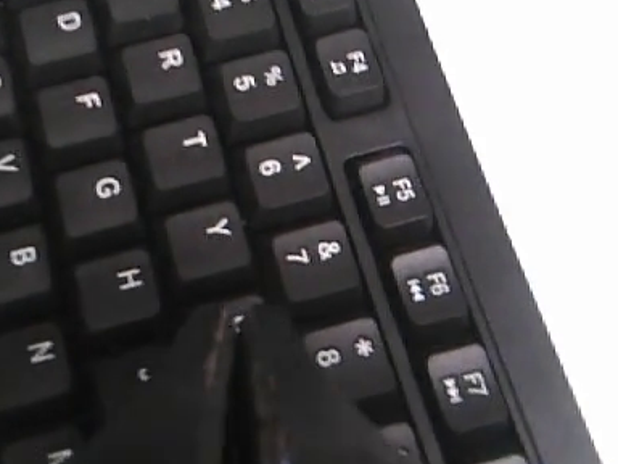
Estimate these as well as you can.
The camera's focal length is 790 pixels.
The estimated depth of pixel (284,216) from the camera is 16 centimetres.
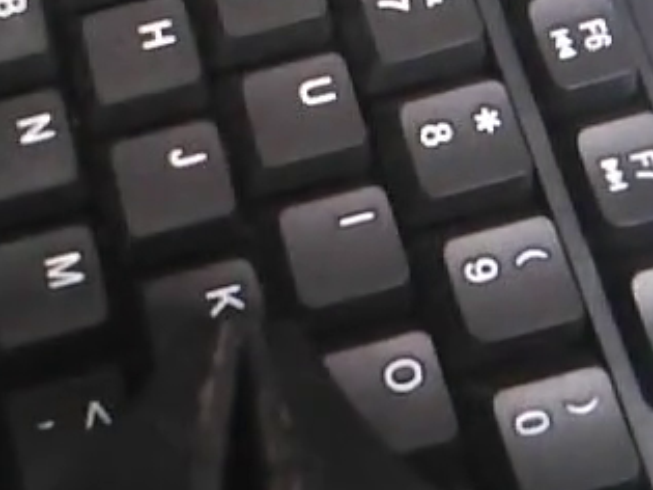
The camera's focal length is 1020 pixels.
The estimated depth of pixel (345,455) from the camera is 9 centimetres.
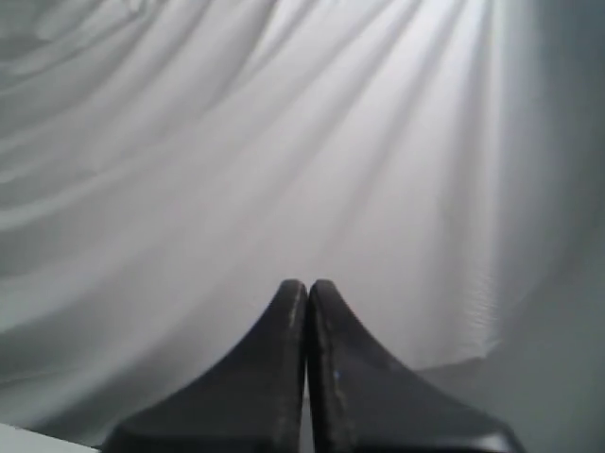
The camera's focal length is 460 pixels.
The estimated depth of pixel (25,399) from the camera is 102 centimetres.
